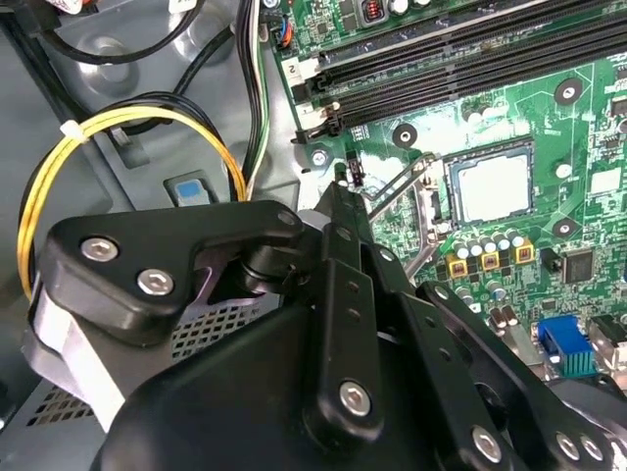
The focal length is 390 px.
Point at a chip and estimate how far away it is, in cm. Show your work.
Position in the image: (578, 262)
Opposite edges: (563, 266), (593, 266)
Size in pixels = 593 - 563 = 30 px
True size ≈ 1.6 cm
Depth = focal length * true size / size in pixels = 390 * 1.6 / 30 = 20.8 cm
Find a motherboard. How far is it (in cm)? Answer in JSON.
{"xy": [473, 117], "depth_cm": 17.8}
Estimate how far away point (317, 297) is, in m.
0.090
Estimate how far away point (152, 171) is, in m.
0.216
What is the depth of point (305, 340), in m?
0.080
